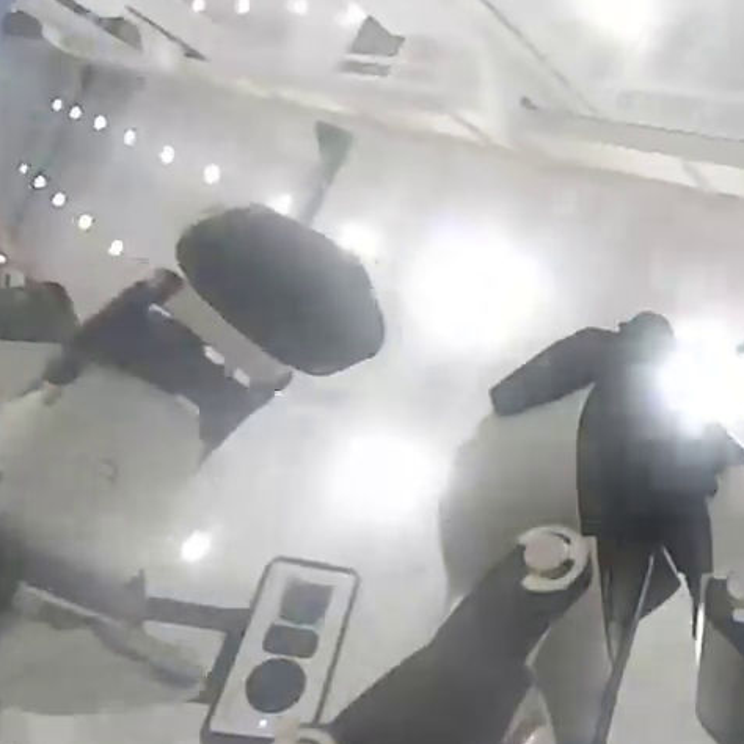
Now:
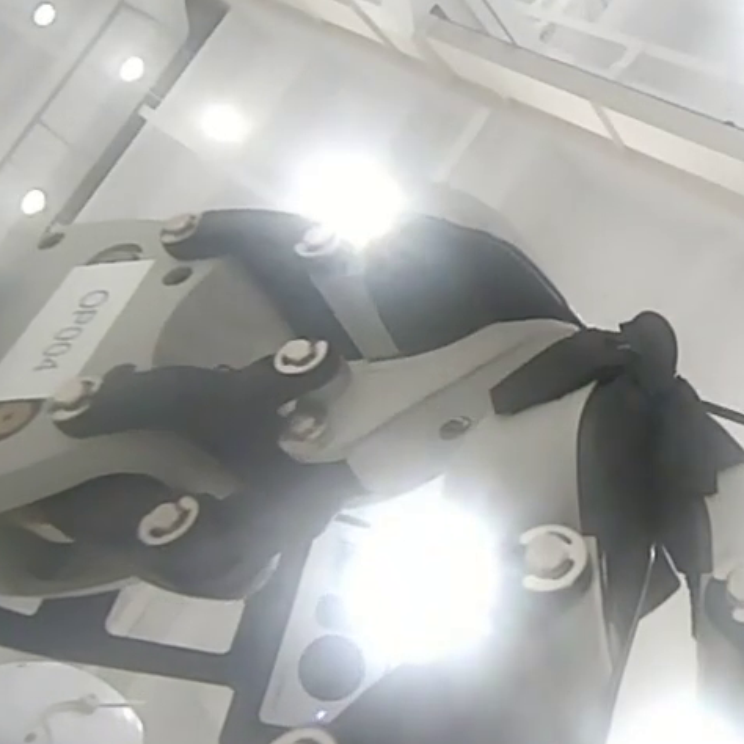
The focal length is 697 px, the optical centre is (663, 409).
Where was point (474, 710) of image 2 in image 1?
moved
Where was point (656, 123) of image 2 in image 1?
[737, 165]
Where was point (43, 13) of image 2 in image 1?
[210, 172]
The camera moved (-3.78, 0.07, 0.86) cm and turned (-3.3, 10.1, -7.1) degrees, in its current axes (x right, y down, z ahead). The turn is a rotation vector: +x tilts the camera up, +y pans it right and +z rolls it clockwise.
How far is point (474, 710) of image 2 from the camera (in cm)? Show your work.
Same point in image 1: it moved, so can't triangulate
Depth by eye ≈ 7.8 cm
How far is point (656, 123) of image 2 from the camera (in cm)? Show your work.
Same point in image 1: (737, 165)
Lens distortion: small
Corrected for the turn = (737, 165) rotated by (3.3, -10.1, 7.1) degrees = (647, 125)
Disparity in x = 647 − 656 = -9 px, too small to triangulate
Depth by eye ≈ 258.8 cm
